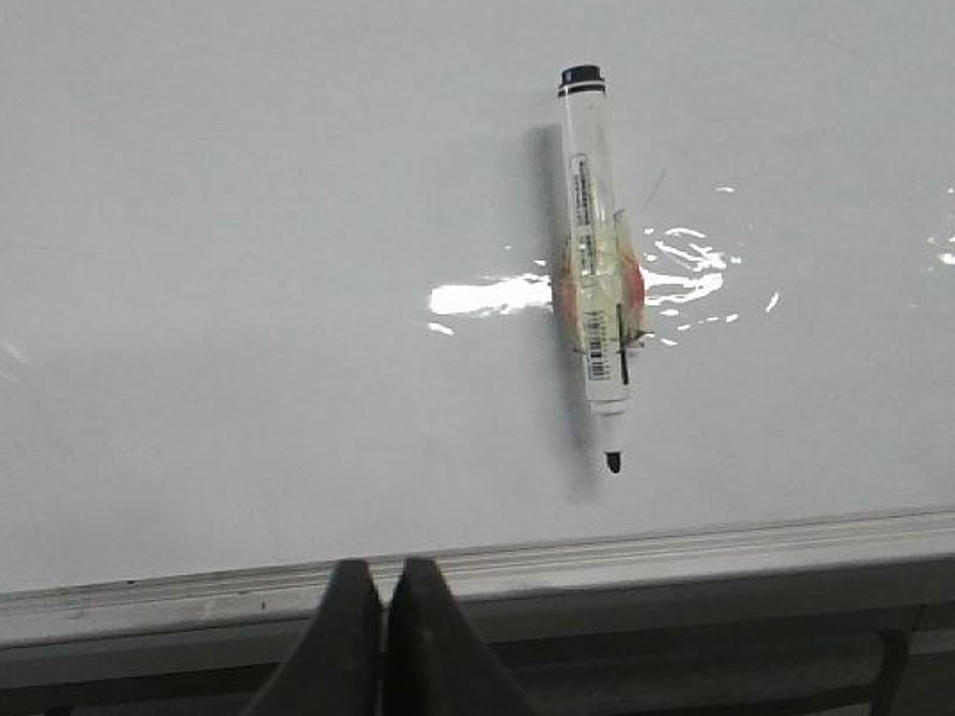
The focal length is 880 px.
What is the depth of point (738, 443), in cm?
32.0
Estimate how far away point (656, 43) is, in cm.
31.8
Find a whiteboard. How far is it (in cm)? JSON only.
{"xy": [182, 261], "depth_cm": 31.9}
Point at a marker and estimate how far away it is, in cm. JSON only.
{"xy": [600, 293], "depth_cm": 29.3}
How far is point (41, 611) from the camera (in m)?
0.32
